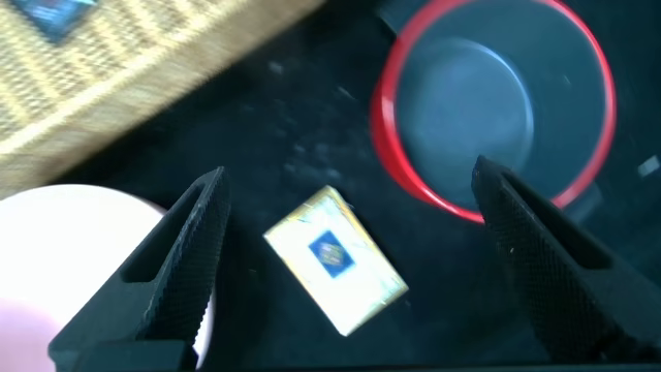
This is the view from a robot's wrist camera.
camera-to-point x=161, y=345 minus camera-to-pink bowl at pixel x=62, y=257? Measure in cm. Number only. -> -16.6
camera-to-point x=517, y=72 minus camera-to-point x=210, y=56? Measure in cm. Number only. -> 3.7
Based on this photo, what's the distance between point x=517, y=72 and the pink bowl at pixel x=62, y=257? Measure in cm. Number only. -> 36.9
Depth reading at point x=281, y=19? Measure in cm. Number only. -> 24.4
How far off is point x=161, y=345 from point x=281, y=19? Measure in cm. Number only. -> 23.7
